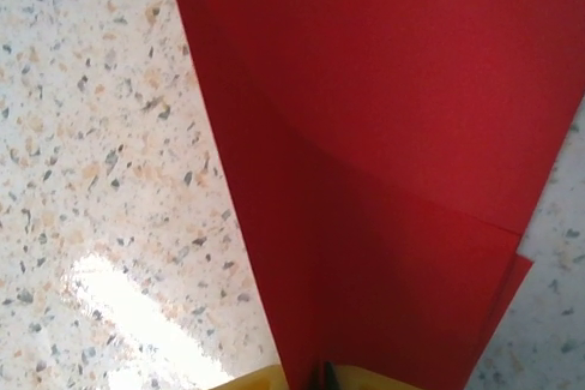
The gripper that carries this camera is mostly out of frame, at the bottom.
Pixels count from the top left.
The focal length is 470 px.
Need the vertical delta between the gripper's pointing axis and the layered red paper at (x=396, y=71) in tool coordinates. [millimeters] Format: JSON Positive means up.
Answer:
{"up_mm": 54}
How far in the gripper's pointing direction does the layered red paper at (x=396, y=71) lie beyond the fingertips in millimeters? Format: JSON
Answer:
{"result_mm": 39}
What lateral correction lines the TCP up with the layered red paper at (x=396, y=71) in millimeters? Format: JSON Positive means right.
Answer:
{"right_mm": 18}
